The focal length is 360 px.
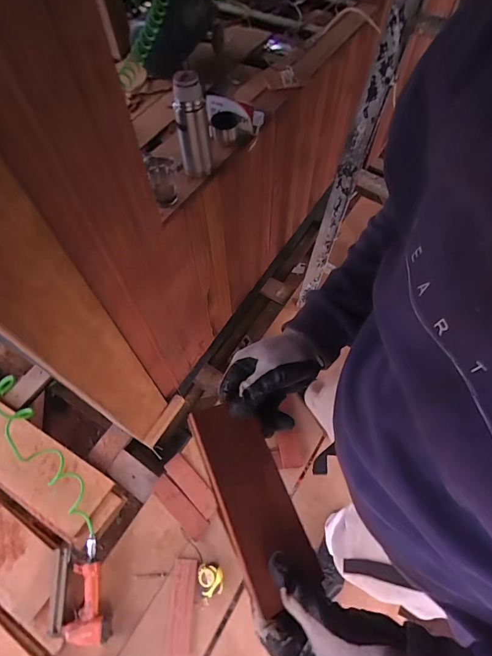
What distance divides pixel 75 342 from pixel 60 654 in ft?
3.048

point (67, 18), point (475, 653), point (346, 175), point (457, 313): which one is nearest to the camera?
point (457, 313)

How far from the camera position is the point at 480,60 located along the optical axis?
0.645 feet

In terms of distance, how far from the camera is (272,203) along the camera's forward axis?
125.6 centimetres

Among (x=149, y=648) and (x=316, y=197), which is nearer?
(x=149, y=648)

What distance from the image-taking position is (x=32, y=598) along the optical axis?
1013mm

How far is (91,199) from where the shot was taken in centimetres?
56.1

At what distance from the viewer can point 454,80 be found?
20.4 cm

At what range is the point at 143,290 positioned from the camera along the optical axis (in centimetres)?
83.9

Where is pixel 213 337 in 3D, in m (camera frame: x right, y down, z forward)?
(-0.115, 0.032, 1.266)

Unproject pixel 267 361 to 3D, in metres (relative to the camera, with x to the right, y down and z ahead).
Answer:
(0.023, 0.035, 0.382)

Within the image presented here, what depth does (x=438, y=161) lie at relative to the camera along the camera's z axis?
0.219 meters

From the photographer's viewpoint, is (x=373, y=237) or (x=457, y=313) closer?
(x=457, y=313)

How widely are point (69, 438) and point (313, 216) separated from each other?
165.9 cm

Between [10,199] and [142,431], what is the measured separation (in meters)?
0.800

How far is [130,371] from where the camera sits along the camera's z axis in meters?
0.868

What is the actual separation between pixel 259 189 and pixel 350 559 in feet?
3.216

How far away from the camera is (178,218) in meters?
0.789

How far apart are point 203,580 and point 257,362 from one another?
3.045 ft

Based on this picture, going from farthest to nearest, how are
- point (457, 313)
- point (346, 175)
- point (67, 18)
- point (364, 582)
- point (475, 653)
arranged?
point (346, 175)
point (364, 582)
point (67, 18)
point (475, 653)
point (457, 313)

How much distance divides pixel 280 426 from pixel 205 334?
84.7 cm

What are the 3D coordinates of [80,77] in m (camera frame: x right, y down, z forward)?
(-0.214, -0.323, 0.465)

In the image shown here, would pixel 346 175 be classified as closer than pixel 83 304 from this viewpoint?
No
